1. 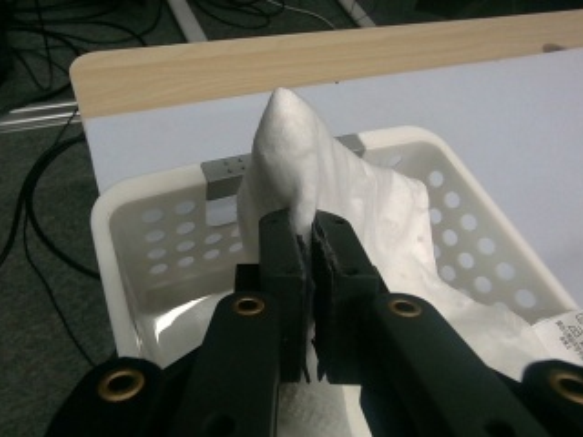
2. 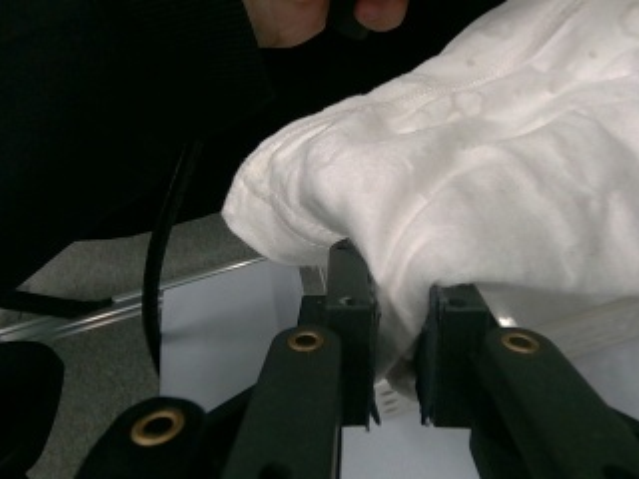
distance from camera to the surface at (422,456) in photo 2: 24.6 centimetres.
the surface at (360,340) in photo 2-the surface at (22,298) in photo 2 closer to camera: The surface at (360,340) in photo 2.
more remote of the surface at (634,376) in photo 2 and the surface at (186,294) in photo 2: The surface at (186,294) in photo 2.
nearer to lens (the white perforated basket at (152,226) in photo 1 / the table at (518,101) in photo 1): The white perforated basket.
